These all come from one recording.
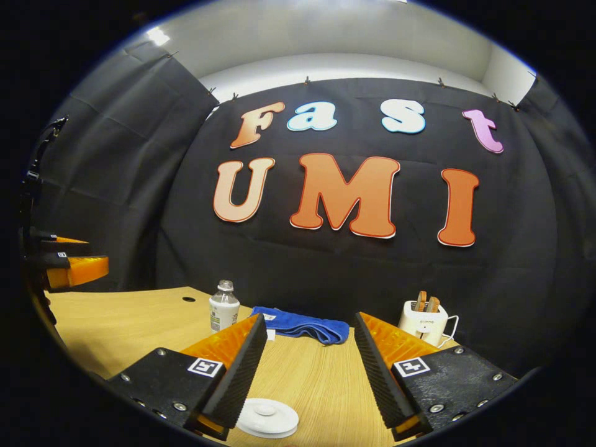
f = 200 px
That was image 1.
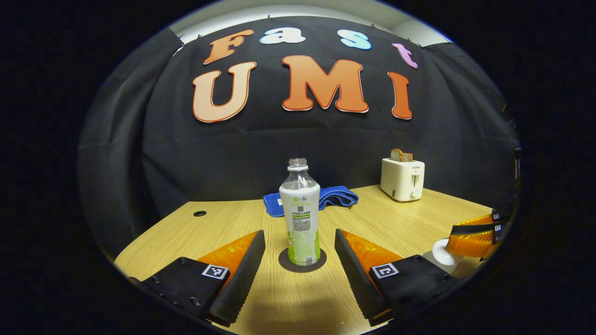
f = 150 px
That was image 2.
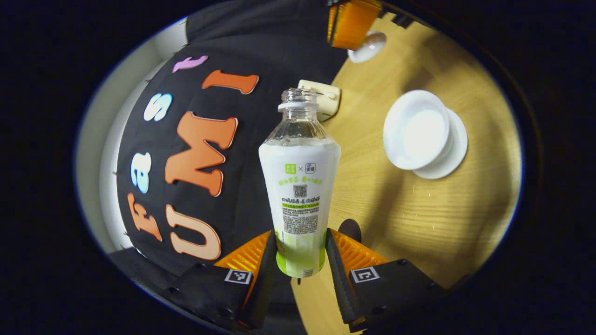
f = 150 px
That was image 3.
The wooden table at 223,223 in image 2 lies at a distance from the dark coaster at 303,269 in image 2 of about twenty-eight centimetres.
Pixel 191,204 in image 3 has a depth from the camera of forty-nine centimetres.
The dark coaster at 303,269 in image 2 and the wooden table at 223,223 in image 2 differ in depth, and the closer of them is the dark coaster.
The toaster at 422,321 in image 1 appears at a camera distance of thirty-three centimetres.
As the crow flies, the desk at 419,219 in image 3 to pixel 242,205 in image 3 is fifty-six centimetres.
